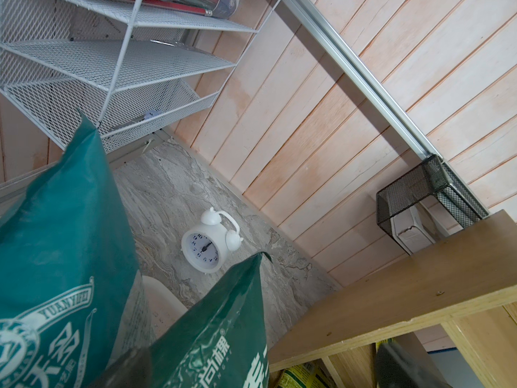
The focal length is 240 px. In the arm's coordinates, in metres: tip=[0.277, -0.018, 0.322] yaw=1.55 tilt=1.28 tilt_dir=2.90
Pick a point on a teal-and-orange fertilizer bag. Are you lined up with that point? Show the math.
Teal-and-orange fertilizer bag: at (39, 313)
Spot straight below the gripper: (209, 374)
Error right in the image ~ -0.078 m
Error up in the image ~ 0.010 m
Image right, in the arm's axes = (cos(yaw), sin(yaw)) = (cos(1.55), sin(1.55)) = (0.021, 1.000)
Image up, in the arm's axes = (-sin(yaw), cos(yaw)) = (-1.000, 0.021)
Move = error right * image right + error up * image up = -0.078 * (0.021, 1.000) + 0.010 * (-1.000, 0.021) = (-0.012, -0.078) m
Target = tip + move = (0.277, -0.018) + (-0.012, -0.078) = (0.265, -0.096) m
Length of the move = sqrt((-0.012)**2 + (-0.078)**2) = 0.079 m
Lined up (within 0.02 m)? 0.079 >= 0.02, so no
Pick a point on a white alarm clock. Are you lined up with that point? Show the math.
White alarm clock: at (208, 242)
Spot straight below the gripper: (209, 374)
Error right in the image ~ 0.060 m
Error up in the image ~ 0.225 m
Image right, in the arm's axes = (cos(yaw), sin(yaw)) = (cos(1.55), sin(1.55)) = (0.021, 1.000)
Image up, in the arm's axes = (-sin(yaw), cos(yaw)) = (-1.000, 0.021)
Move = error right * image right + error up * image up = 0.060 * (0.021, 1.000) + 0.225 * (-1.000, 0.021) = (-0.224, 0.065) m
Target = tip + move = (0.277, -0.018) + (-0.224, 0.065) = (0.053, 0.047) m
Length of the move = sqrt((-0.224)**2 + 0.065**2) = 0.233 m
Lined up (within 0.02 m)? 0.233 >= 0.02, so no
